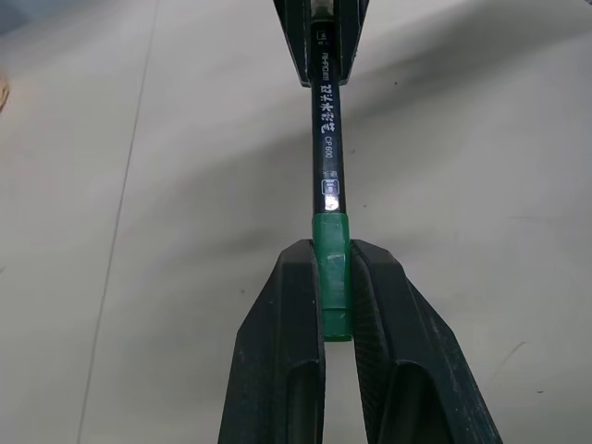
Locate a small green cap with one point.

<331, 267>

